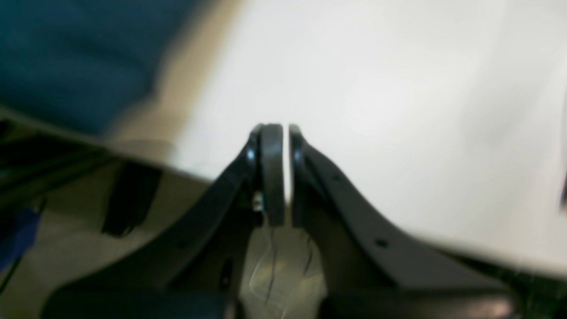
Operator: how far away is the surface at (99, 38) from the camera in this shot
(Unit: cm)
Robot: 12.3 centimeters.
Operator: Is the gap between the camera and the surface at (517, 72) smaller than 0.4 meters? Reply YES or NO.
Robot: YES.
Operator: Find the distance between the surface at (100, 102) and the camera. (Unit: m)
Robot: 0.129 meters.
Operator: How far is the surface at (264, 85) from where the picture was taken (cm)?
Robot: 15.2 centimeters.
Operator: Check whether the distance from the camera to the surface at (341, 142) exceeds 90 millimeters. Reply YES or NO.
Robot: YES.
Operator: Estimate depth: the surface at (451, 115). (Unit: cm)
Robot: 18.9 centimeters.
